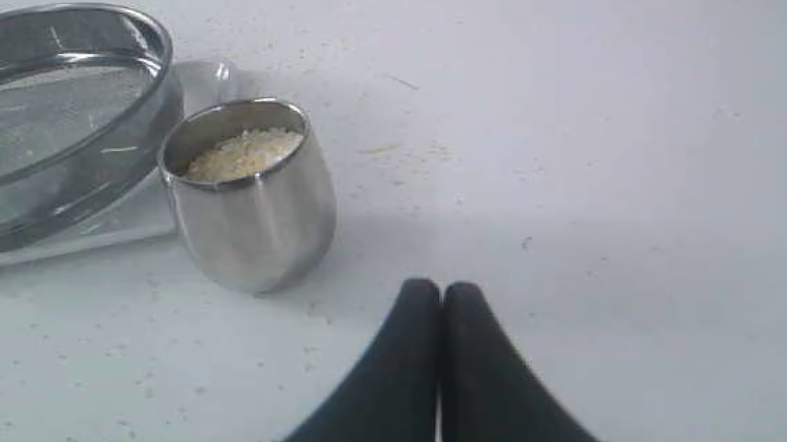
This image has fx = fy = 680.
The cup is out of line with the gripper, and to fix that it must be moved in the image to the right.
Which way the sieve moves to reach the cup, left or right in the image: right.
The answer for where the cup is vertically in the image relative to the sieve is down.
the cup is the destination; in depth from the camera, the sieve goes closer
